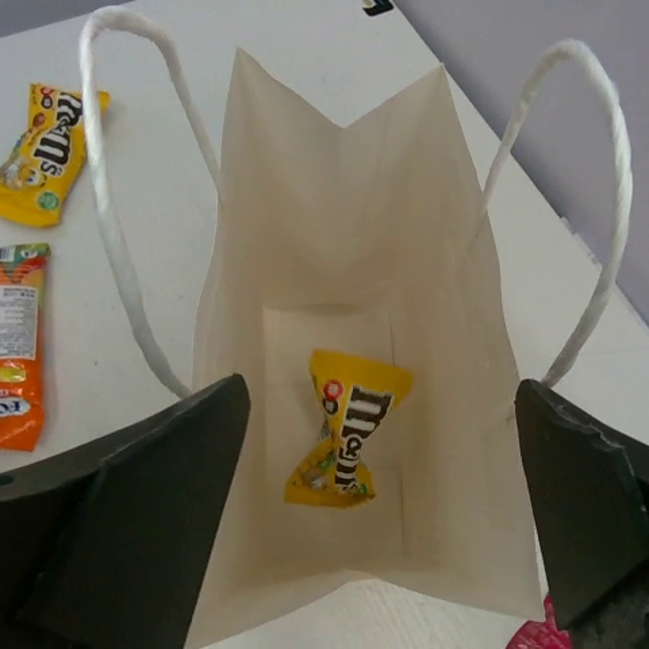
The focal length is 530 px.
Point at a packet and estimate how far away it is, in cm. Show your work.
Pixel: (26, 192)
Opposite edges: (9, 219), (78, 93)
Apparent size = √((78 - 9)² + (219 - 93)²) = 144 px
Real size ≈ 12.5 cm
Distance = focal length · real size / apparent size = 530 · 12.5 / 144 = 46.0 cm
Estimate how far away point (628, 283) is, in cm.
51.9
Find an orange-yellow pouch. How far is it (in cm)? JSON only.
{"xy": [7, 276], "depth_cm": 40.2}
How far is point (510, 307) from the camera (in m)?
0.497
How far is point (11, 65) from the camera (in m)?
0.493
